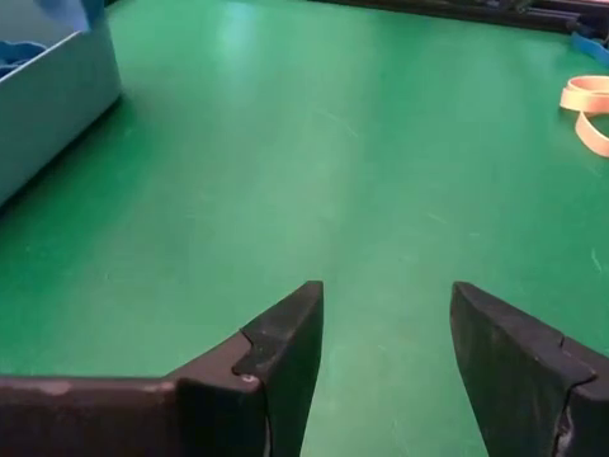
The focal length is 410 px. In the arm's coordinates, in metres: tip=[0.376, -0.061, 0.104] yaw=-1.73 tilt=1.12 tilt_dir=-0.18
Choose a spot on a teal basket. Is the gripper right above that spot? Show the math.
Teal basket: at (5, 131)
Spot straight below the gripper: (351, 440)
Offset right in the picture ≈ -0.223 m
Offset up in the picture ≈ 0.165 m
Picture right, in the arm's axes = (cos(yaw), sin(yaw)) = (cos(-1.73), sin(-1.73)) = (-0.159, -0.987)
Picture up, in the arm's axes = (-sin(yaw), cos(yaw)) = (0.987, -0.159)
Move = offset right × picture right + offset up × picture up = -0.223 × (-0.159, -0.987) + 0.165 × (0.987, -0.159) = (0.198, 0.194) m
Goal = tip + move = (0.376, -0.061) + (0.198, 0.194) = (0.574, 0.133) m
Distance to move = √(0.198² + 0.194²) = 0.277 m
Lined up (within 0.02 m)? 0.277 ≥ 0.02, so no
